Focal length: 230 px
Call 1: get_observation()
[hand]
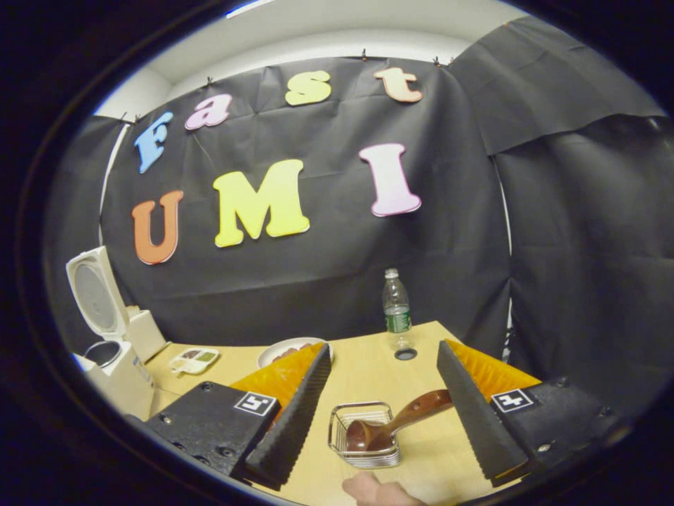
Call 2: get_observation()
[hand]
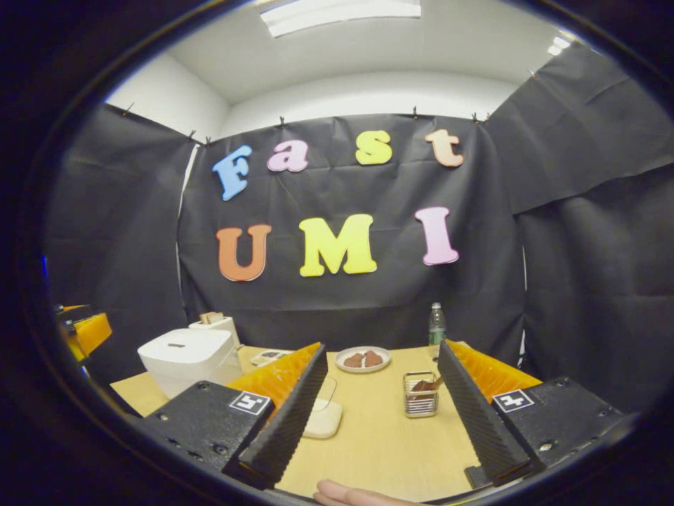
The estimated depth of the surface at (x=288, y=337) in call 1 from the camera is 73.8cm.
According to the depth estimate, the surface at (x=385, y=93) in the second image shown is 123.7cm from the camera.
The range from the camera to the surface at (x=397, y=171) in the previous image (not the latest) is 70.5cm.
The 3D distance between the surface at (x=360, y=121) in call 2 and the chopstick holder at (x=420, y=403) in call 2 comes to 148.1cm.
